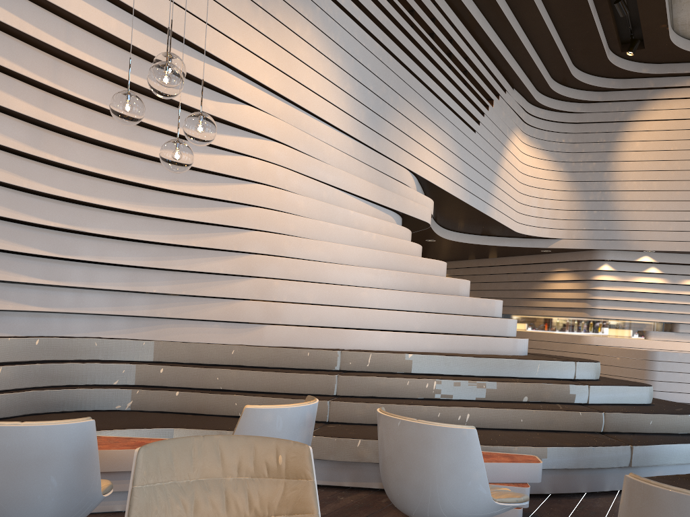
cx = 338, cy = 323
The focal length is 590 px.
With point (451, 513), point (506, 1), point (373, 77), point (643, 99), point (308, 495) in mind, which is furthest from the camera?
point (643, 99)

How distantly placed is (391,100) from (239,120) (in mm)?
2446

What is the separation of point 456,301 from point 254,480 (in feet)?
12.8

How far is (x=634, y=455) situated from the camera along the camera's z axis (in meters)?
4.37

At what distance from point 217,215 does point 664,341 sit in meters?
10.4

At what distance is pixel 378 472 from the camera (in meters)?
4.07

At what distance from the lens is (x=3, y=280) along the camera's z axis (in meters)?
3.59

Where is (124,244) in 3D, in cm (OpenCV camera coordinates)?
(-151, -55, 418)

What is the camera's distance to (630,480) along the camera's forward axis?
1812mm

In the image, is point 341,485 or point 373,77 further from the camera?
point 373,77

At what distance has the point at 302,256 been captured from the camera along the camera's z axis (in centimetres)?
484

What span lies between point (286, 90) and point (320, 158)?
0.67 m

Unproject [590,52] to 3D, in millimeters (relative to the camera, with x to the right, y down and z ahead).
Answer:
(4151, -4452, 9766)

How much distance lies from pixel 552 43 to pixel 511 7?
1.34m

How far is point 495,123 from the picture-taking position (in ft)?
30.5

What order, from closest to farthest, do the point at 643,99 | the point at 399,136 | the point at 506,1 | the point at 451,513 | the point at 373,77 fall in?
the point at 451,513 < the point at 373,77 < the point at 399,136 < the point at 506,1 < the point at 643,99

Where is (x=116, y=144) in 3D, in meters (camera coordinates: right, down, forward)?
(-1.40, -1.13, 3.75)

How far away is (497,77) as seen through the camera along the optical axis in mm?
9301

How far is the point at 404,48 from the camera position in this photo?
6514 mm

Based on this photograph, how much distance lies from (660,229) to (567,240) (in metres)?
1.56

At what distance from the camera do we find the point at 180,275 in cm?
445

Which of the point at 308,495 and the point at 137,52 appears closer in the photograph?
the point at 308,495

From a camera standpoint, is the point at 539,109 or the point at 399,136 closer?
the point at 399,136
